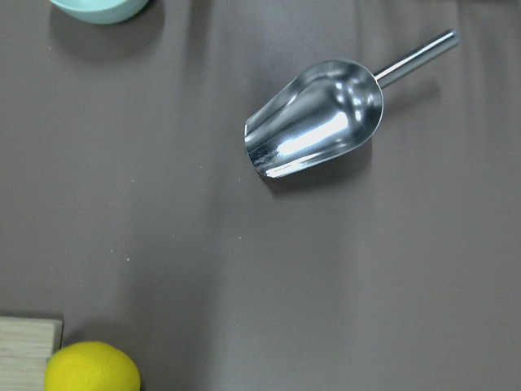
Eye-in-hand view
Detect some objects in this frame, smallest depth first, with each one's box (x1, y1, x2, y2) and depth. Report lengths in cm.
- yellow lemon: [45, 341, 140, 391]; 32.5 cm
- light wooden board: [0, 317, 62, 391]; 36.2 cm
- metal scoop: [245, 30, 459, 178]; 39.4 cm

